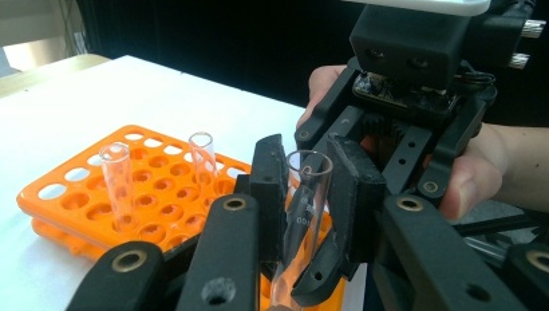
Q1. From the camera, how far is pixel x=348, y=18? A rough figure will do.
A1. 93 cm

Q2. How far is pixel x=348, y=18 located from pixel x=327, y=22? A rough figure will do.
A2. 7 cm

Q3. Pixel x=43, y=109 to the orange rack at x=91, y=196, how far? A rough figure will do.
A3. 25 cm

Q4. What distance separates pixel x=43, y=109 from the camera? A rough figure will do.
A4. 38 cm

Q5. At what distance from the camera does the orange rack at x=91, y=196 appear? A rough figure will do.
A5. 22 cm

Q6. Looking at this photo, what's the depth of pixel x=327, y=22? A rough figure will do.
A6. 96 cm

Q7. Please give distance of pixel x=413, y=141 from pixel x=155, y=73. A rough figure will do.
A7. 49 cm

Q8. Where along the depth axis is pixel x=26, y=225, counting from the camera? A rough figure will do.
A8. 25 cm

